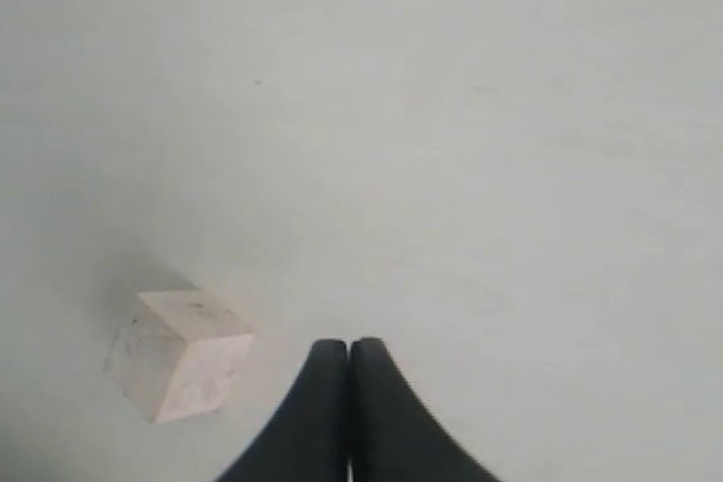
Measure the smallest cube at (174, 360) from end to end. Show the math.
Real size ≈ 5.9 cm
Endpoints: (147, 416), (207, 294)
Size in pixels = √((207 - 147)² + (416 - 294)²) = 136 px
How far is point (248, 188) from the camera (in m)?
0.282
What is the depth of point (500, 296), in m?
0.210
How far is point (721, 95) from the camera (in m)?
0.176
